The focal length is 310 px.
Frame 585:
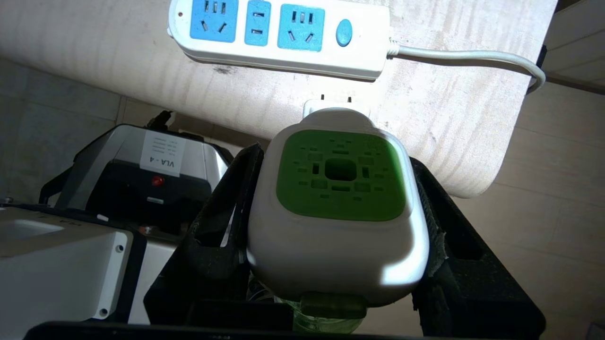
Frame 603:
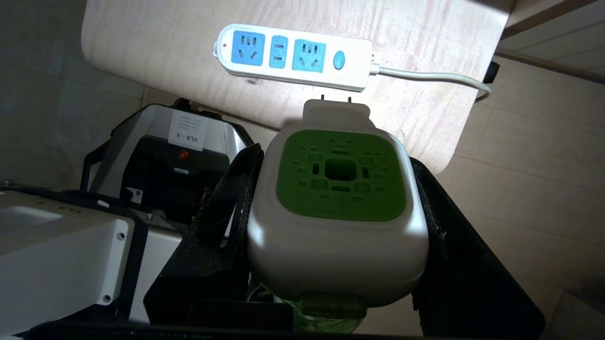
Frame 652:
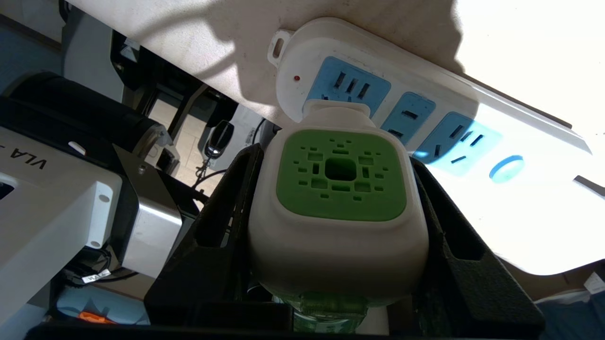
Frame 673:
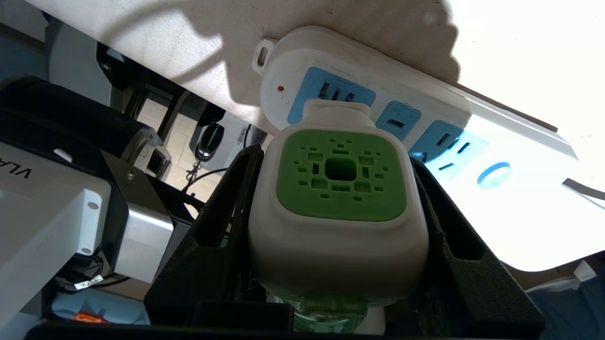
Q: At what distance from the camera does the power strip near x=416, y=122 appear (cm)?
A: around 16.0 centimeters
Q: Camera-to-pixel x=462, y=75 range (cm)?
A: around 16.7 centimeters
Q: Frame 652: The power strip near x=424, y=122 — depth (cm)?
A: around 16.2 centimeters
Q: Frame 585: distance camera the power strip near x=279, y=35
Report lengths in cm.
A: around 25.0 centimeters
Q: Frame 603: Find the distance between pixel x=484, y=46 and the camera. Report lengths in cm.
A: around 36.8 centimeters
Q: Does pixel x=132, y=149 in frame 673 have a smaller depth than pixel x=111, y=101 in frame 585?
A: yes
